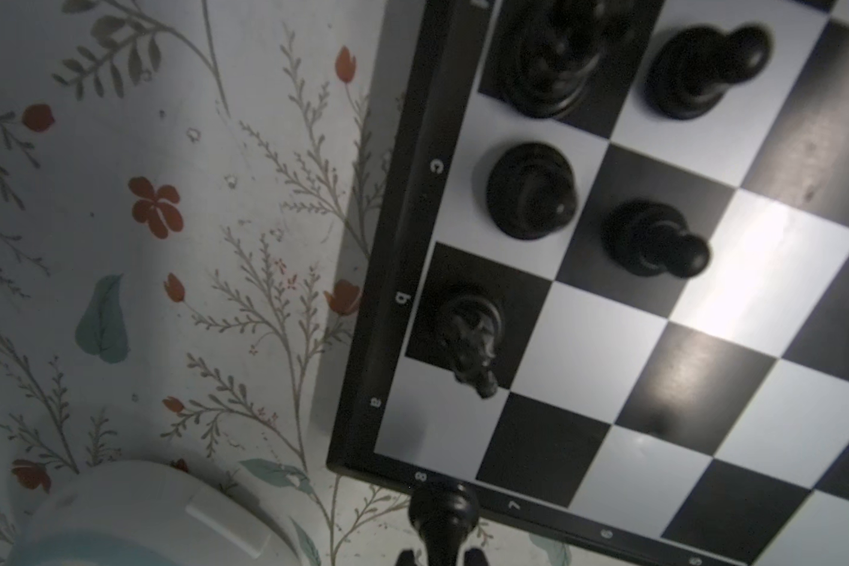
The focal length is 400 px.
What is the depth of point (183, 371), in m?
0.14
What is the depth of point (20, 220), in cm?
12.5
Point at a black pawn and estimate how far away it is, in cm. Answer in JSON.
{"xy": [707, 61], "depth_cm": 7.2}
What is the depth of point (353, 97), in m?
0.11
